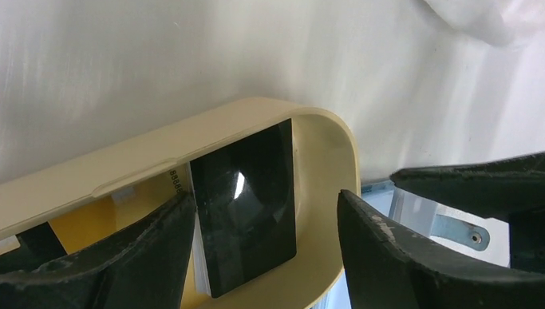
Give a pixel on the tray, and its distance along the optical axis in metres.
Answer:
(124,163), 0.111 metres

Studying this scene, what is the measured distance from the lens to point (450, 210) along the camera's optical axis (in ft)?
1.10

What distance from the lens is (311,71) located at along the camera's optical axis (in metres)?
0.19

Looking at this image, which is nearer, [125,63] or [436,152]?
[125,63]

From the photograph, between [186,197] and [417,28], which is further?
[417,28]

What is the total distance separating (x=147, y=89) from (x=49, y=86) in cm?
3.3

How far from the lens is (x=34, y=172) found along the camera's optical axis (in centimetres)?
12.0

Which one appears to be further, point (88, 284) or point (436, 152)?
point (436, 152)

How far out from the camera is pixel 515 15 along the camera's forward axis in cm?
24.0

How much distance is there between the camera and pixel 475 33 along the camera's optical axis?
23.0cm

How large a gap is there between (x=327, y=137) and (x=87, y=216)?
0.10m

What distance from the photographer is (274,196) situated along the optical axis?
16.4 centimetres

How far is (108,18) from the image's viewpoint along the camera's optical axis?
0.12 m

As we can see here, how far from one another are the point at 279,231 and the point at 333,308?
11.4cm

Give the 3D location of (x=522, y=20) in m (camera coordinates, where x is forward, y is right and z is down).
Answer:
(0.245, 0.178, -0.096)

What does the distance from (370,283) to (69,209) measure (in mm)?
87

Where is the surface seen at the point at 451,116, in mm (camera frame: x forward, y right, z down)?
(292, 151, -32)

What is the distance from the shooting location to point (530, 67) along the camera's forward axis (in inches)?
14.47
